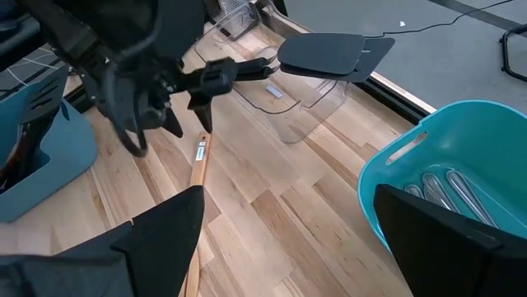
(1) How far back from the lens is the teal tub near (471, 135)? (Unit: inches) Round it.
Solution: ~12 inches
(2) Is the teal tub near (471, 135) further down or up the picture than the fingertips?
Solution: up
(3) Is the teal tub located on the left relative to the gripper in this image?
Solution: no
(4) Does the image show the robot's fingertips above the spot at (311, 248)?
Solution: yes
